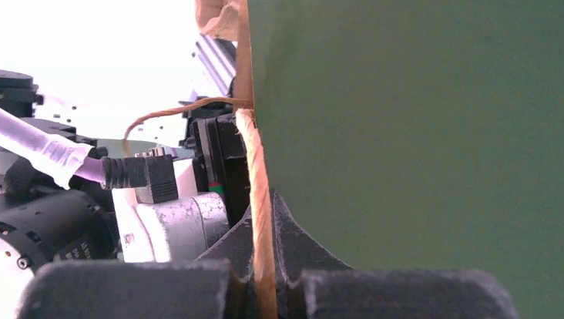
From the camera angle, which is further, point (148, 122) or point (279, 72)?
point (148, 122)

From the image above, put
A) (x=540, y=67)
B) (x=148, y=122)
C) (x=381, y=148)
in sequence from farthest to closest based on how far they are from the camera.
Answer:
(x=148, y=122) → (x=540, y=67) → (x=381, y=148)

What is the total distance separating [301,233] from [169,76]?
2.731 ft

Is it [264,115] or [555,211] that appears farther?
[555,211]

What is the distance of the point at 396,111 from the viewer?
0.18 m

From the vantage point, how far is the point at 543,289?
213 millimetres

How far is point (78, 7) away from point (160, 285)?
0.78 meters

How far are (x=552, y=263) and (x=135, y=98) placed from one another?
0.86 meters

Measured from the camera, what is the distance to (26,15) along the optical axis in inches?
23.45

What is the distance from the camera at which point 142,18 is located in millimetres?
704

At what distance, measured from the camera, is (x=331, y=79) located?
16.9 centimetres

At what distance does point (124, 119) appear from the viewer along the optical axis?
504 mm

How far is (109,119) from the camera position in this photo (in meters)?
0.49

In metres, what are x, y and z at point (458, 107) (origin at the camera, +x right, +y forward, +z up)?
(0.102, 0.194, 0.030)

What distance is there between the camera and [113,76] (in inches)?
30.20

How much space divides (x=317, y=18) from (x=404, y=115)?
0.229 ft

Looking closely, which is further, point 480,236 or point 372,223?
point 480,236

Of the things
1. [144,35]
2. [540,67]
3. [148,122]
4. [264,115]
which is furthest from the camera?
[144,35]

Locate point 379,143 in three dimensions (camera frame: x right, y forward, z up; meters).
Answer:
(0.051, 0.177, 0.008)

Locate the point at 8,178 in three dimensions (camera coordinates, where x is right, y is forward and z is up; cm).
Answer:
(-17.1, 20.0, -1.2)

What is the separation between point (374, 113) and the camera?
177mm

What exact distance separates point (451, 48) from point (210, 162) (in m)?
0.15

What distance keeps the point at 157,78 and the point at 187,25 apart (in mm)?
157
